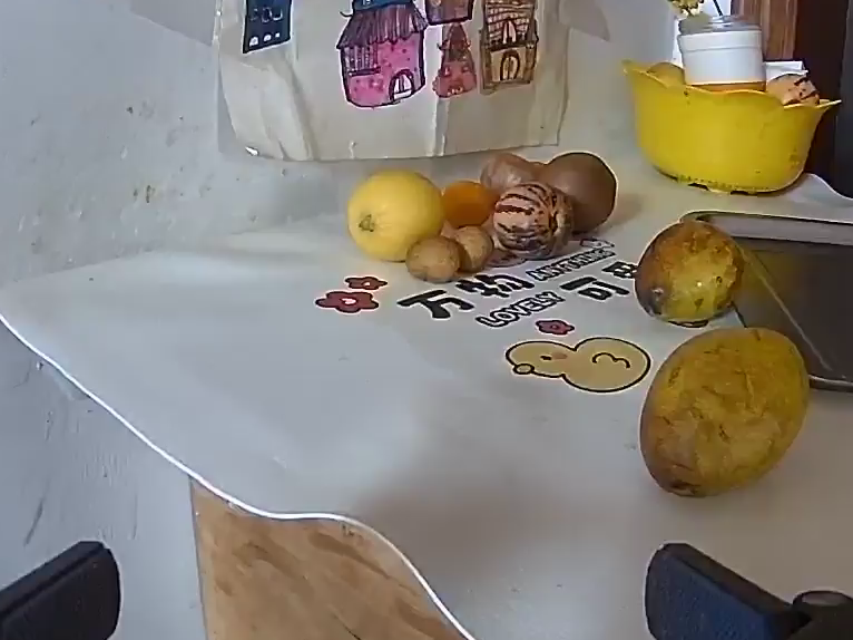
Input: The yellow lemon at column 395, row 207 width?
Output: 5.8 cm
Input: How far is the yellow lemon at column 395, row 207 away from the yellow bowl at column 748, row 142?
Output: 39.4 cm
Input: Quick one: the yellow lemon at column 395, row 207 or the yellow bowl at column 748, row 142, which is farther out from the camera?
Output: the yellow bowl
